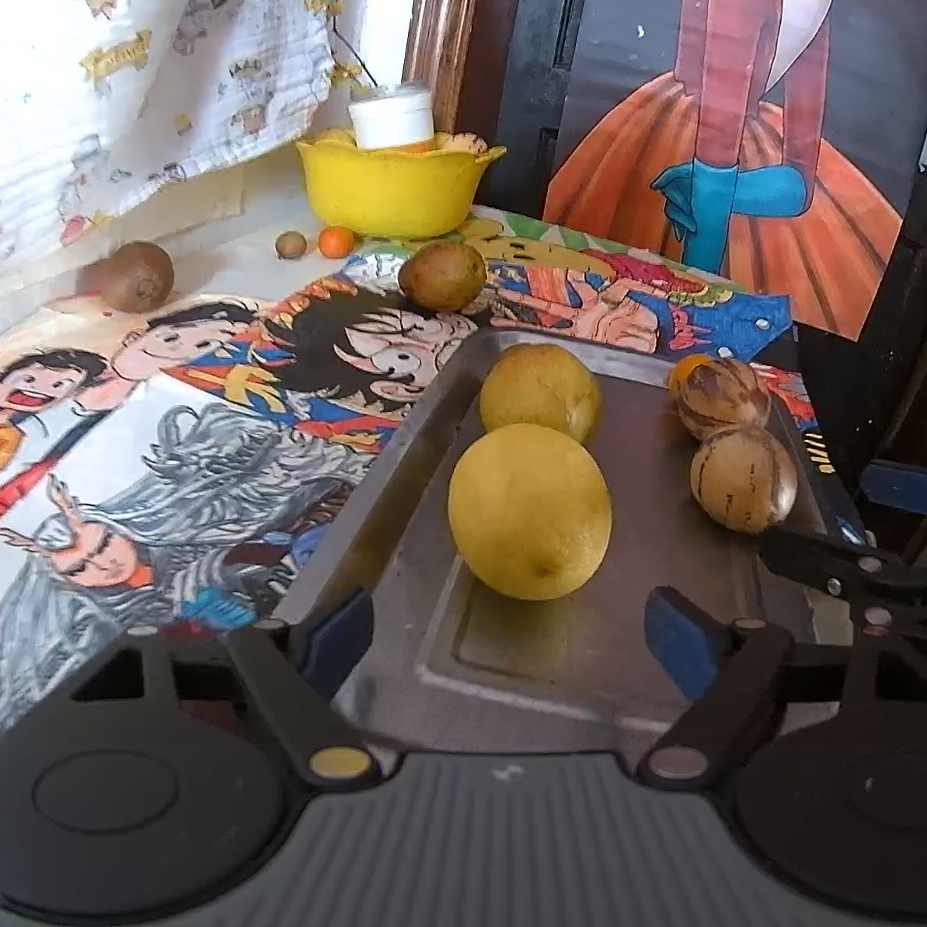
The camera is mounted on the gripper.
Q1. A robot reported the small orange fruit at (338, 241) as the more distant object compared with the cartoon-printed table covering at (161, 468). Was that report accurate? Format: JSON
A1. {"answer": "yes"}

Q2. With zero at the image's left edge, would a horizontal ruler reading at the yellow round fruit at (527, 497) exceed one at the cartoon-printed table covering at (161, 468)? Format: JSON
A2. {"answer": "yes"}

Q3. To grab the yellow round fruit at (527, 497) from the side while staying clear of the small orange fruit at (338, 241), approach from its right or left side, camera's view? Format: JSON
A3. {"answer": "right"}

Q4. Moving sideways, through which edge could the cartoon-printed table covering at (161, 468) leave the frame after the shorter trip: right or left? Format: JSON
A4. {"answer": "left"}

